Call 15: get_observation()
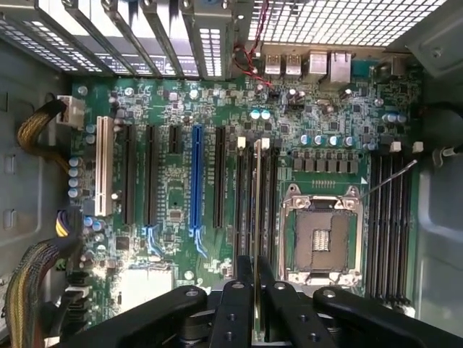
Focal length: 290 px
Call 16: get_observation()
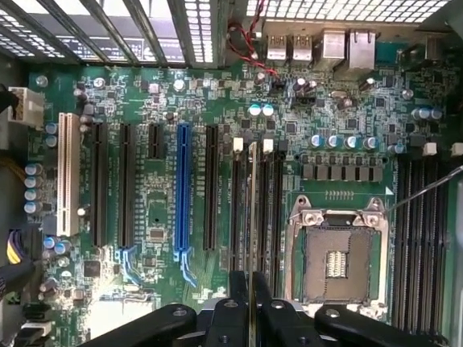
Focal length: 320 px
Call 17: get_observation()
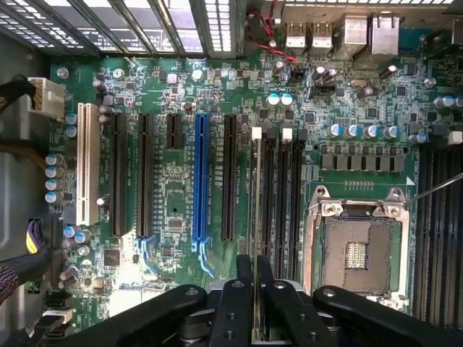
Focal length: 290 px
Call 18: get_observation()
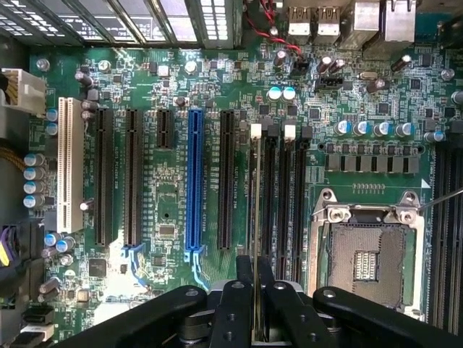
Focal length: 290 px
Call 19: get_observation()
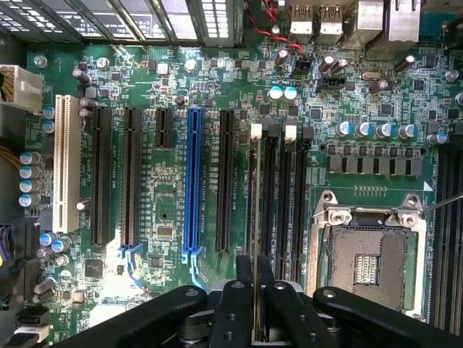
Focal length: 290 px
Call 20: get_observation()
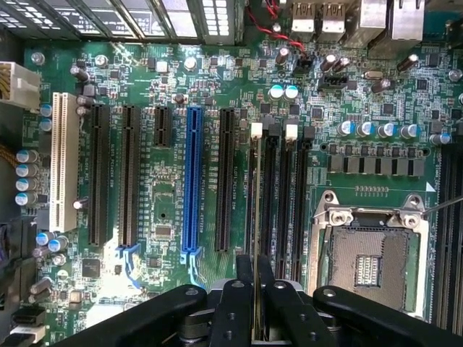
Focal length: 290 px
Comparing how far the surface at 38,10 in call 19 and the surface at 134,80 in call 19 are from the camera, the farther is the surface at 134,80 in call 19.
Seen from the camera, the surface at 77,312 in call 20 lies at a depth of 189 millimetres.
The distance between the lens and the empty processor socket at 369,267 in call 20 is 184 millimetres.
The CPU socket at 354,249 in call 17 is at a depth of 210 millimetres.
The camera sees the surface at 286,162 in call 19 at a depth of 184 millimetres.
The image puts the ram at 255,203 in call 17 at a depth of 190 millimetres.
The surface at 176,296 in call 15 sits 97 millimetres from the camera.
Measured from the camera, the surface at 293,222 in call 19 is 187 millimetres away.
